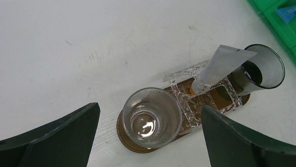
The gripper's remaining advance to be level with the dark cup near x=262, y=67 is 18 cm.
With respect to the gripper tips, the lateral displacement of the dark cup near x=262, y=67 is 21 cm to the right.
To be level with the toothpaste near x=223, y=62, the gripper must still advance 12 cm.
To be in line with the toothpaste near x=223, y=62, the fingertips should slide 10 cm to the right.
